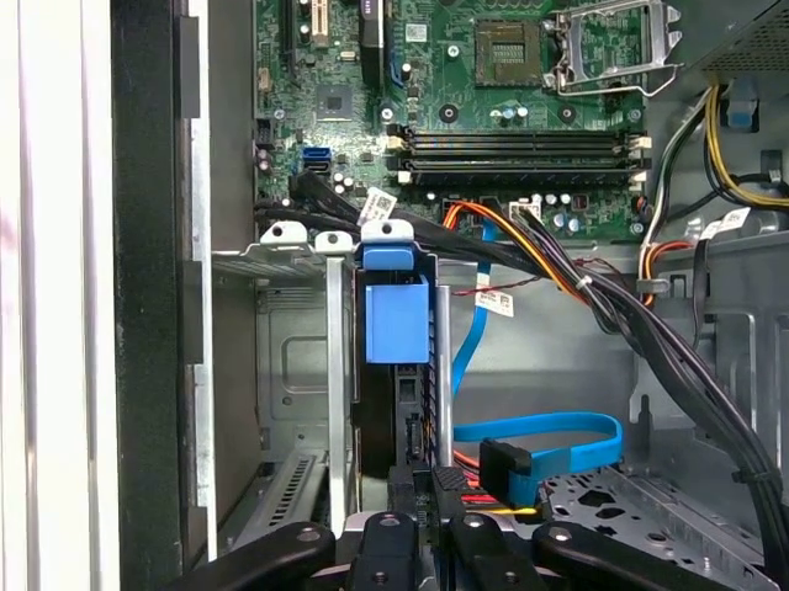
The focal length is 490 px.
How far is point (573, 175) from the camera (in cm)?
28.2
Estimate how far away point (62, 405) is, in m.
0.316
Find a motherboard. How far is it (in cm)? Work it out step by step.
Position in the image: (423, 101)
Edges: (257, 120), (642, 120)
Size in pixels = 642 - 257 = 385 px
True size ~ 24.2 cm
Distance from the camera = focal length * true size / size in pixels = 490 * 24.2 / 385 = 30.8 cm
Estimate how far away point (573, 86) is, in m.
0.307
